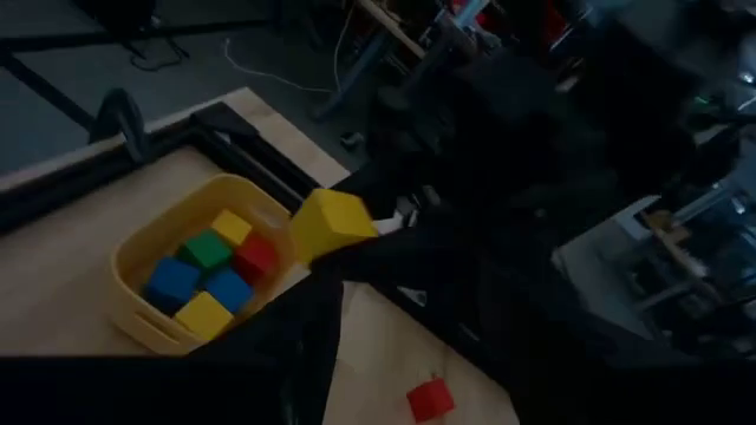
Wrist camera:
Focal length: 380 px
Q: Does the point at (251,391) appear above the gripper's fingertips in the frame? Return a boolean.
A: False.
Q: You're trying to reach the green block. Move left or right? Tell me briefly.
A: Pretty sure it's left.
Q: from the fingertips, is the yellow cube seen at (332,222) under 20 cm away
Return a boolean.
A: True
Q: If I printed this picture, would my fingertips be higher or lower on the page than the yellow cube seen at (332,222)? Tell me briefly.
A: The fingertips are lower in the picture.
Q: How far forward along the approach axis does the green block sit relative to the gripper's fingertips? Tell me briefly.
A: Approx. 18.1 cm.
